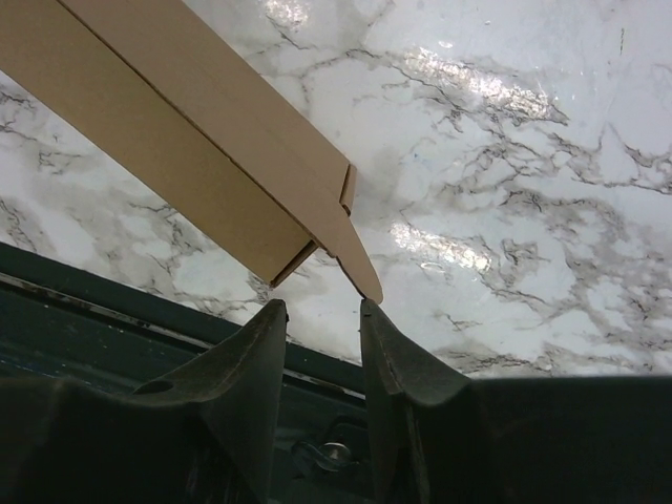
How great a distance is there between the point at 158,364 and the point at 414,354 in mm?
280

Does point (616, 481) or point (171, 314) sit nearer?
point (616, 481)

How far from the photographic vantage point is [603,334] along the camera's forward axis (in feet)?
0.963

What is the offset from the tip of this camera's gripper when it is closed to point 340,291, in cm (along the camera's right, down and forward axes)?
(0.7, 0.6, 13.9)

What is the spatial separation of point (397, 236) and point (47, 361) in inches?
11.24

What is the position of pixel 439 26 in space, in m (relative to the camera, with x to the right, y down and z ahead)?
(0.056, -0.126, 0.227)

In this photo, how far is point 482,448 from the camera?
0.032 m

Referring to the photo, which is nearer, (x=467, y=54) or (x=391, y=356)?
(x=391, y=356)

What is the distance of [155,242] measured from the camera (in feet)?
0.915

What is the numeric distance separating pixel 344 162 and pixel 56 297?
0.772ft

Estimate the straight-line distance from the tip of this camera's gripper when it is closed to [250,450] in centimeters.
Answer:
6.8

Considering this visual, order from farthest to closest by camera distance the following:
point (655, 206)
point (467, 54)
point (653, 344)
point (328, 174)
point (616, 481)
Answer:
point (653, 344) > point (655, 206) > point (467, 54) > point (328, 174) > point (616, 481)

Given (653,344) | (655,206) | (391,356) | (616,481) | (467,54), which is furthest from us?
(653,344)

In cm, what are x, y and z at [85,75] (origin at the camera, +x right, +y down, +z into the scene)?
(-9.5, -6.7, 15.3)

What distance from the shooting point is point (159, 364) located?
316 millimetres

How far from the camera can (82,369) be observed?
0.319 metres

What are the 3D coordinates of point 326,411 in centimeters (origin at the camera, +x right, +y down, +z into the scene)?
(-1.0, 12.5, 32.7)

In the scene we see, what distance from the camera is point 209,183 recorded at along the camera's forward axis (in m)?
0.169

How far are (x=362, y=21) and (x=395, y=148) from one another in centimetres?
7.2

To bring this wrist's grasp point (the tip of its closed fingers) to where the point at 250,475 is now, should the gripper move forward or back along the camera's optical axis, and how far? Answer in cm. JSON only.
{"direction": "back", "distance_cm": 6.3}

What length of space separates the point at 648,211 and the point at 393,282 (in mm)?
169

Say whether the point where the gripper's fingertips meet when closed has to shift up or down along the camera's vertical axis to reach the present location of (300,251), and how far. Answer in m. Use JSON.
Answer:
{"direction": "up", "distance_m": 0.021}

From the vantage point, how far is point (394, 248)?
275mm

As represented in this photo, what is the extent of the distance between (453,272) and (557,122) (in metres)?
0.111

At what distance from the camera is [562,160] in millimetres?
250

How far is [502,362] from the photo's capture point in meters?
0.305

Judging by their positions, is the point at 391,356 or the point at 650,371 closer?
the point at 391,356
